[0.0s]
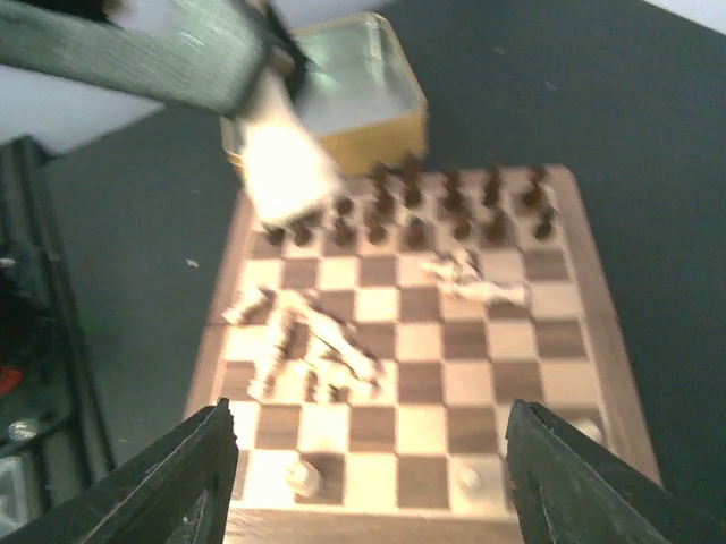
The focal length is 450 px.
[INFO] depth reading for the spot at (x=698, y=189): 367 millimetres
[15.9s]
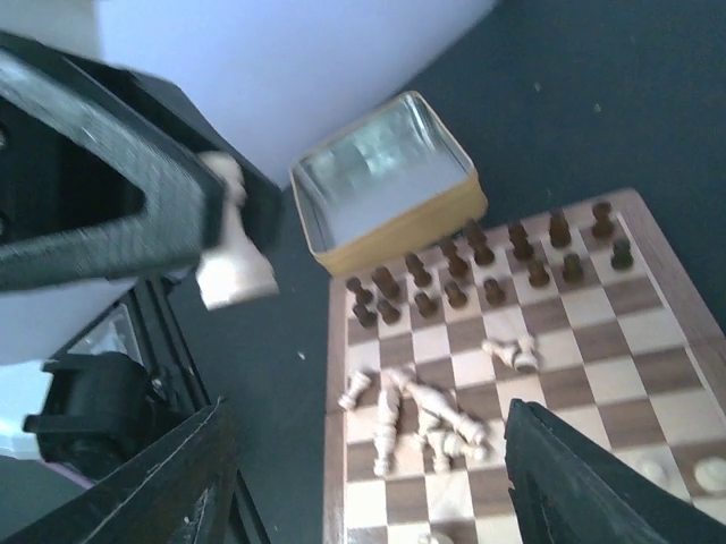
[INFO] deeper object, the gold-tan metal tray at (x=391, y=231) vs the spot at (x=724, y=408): the gold-tan metal tray at (x=391, y=231)
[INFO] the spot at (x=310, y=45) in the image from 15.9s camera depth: 624 millimetres
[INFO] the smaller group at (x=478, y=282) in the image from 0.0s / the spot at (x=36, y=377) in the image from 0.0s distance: 347 millimetres
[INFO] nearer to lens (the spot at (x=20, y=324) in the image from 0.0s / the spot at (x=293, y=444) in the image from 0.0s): the spot at (x=293, y=444) in the image from 0.0s
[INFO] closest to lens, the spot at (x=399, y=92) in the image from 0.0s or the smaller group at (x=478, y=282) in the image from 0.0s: the smaller group at (x=478, y=282) in the image from 0.0s
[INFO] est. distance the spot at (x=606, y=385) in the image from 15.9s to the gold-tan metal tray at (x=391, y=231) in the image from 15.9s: 225 millimetres
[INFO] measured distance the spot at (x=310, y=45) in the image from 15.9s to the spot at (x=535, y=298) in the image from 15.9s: 485 millimetres
